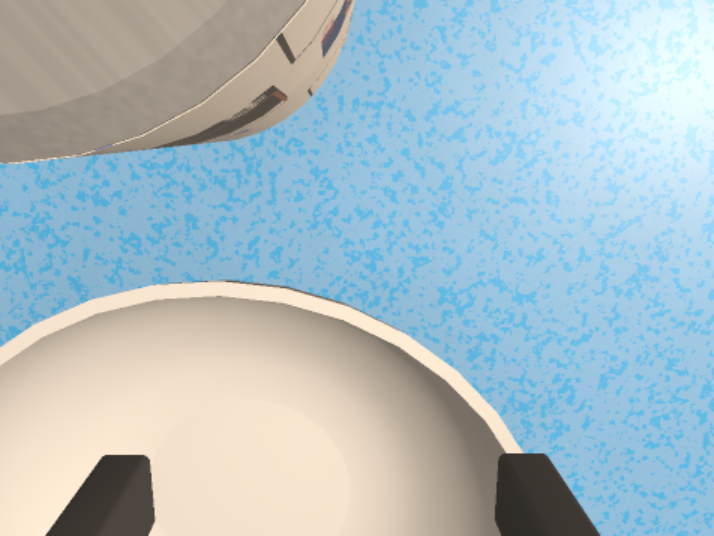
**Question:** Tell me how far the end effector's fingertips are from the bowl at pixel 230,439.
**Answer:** 0.06 meters

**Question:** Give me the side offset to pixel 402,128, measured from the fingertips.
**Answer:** 0.02 meters to the right

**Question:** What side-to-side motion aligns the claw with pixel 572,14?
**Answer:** 0.06 meters to the right

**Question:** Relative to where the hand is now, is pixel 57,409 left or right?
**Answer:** Left

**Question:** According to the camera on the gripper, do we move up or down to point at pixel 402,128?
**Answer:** Up

